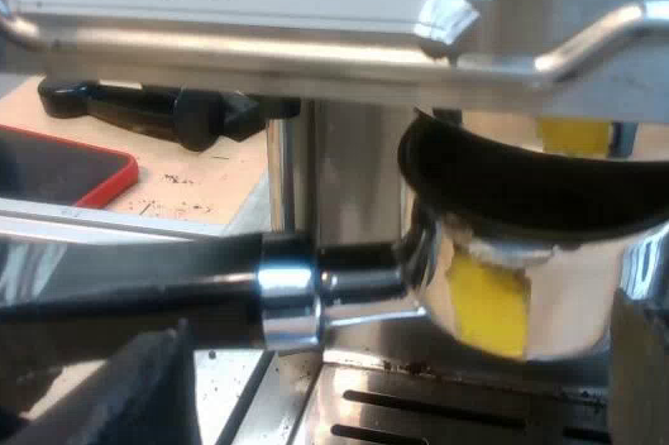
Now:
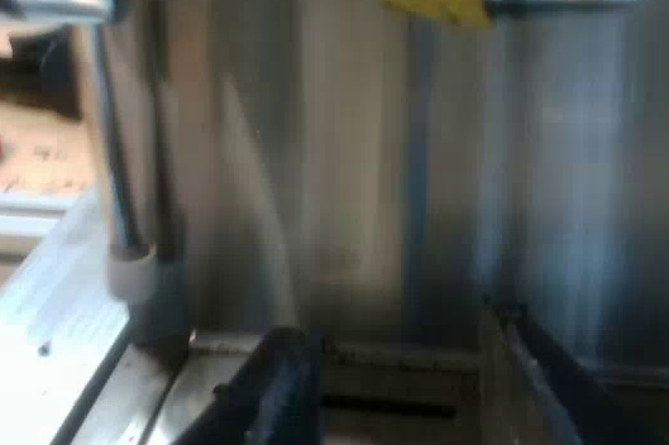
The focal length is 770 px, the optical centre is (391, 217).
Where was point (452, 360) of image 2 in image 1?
[523, 383]
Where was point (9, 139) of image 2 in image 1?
[143, 165]
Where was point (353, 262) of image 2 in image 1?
hidden
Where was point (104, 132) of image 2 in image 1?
[283, 206]
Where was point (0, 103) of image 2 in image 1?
[132, 131]
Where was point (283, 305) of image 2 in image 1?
[396, 333]
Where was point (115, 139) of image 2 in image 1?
[290, 211]
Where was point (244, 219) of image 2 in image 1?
hidden
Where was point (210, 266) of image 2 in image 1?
hidden
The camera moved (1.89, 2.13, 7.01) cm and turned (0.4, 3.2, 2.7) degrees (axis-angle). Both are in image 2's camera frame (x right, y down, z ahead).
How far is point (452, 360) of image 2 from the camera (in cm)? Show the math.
Same point in image 1: (523, 383)
Lens distortion: small
Corrected for the turn = (523, 383) rotated by (-0.4, -3.2, -2.7) degrees = (487, 382)
Disparity in x = 487 - 452 = 35 px
Pixels from centre = 487 - 391 = 96 px
Depth = (focal length · move right - pixels from centre · move ahead) / disparity = (770 · 1.89 - 96 · 7.01) / 35 = (1455.3 - 672.96) / 35 = 782.34 / 35 = 22.4 cm
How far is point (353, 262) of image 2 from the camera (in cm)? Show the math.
Same point in image 1: hidden, so can't triangulate
Depth ≈ 21.3 cm
